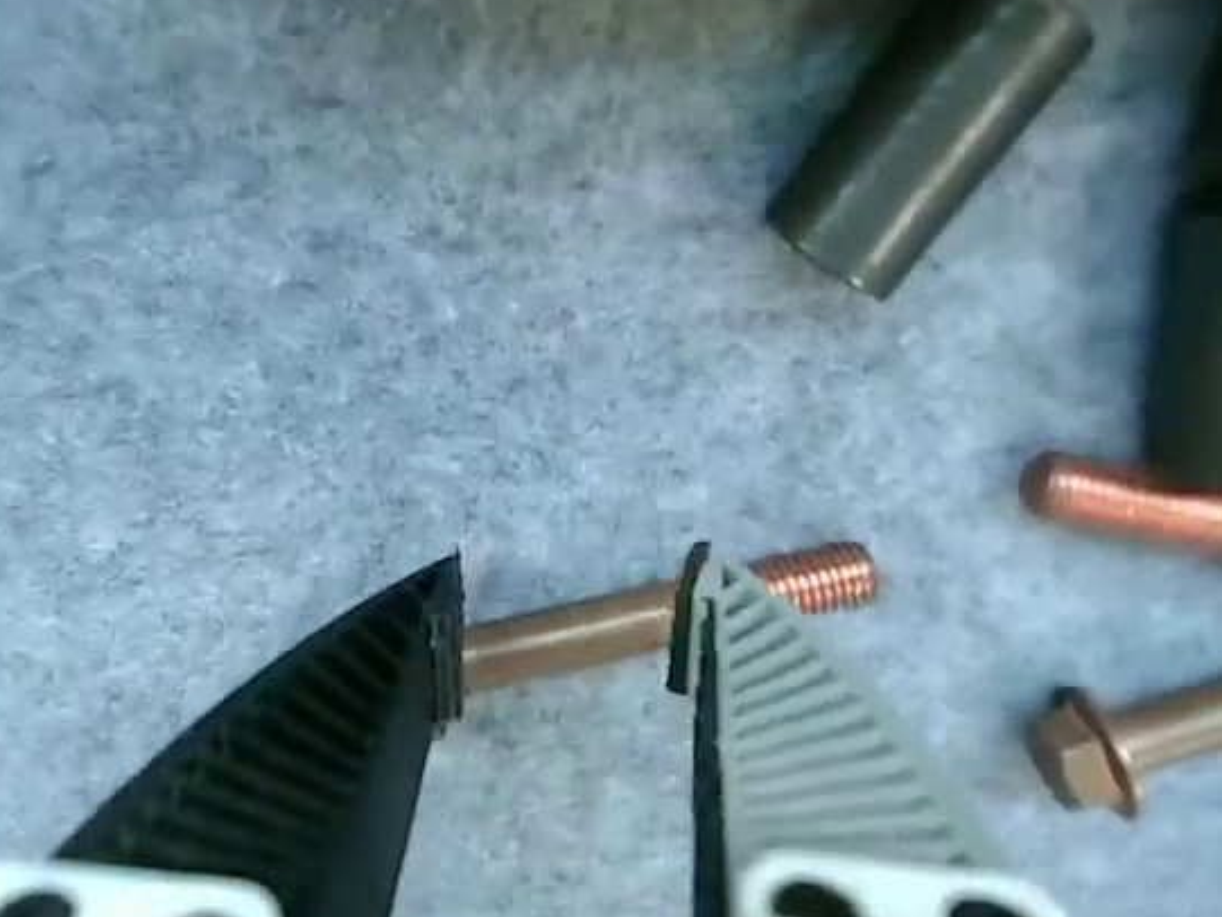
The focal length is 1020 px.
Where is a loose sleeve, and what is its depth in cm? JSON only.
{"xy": [931, 123], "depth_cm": 10.7}
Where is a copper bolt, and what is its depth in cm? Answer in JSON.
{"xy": [570, 631], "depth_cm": 14.5}
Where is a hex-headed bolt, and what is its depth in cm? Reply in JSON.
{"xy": [1123, 739], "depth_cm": 14.7}
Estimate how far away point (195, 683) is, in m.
0.16
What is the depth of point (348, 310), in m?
0.13
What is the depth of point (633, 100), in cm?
11.5
